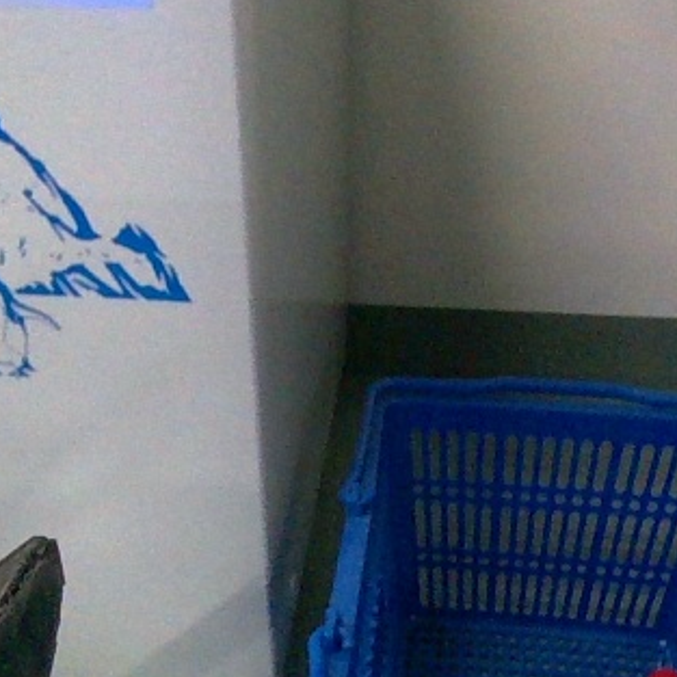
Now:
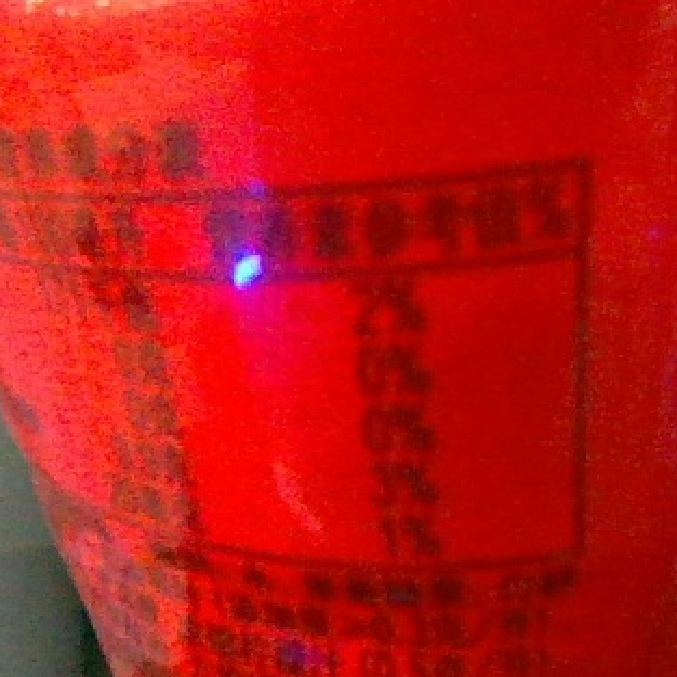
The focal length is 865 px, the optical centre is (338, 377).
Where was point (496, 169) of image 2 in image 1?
out of view
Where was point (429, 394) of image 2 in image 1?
out of view
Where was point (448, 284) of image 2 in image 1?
out of view
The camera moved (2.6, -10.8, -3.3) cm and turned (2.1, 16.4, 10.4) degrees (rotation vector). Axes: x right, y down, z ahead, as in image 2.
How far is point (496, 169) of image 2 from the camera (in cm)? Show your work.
In image 1: out of view, so can't triangulate
Depth by eye ≈ 4.6 cm
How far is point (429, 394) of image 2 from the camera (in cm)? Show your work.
In image 1: out of view, so can't triangulate
Depth by eye ≈ 4.9 cm
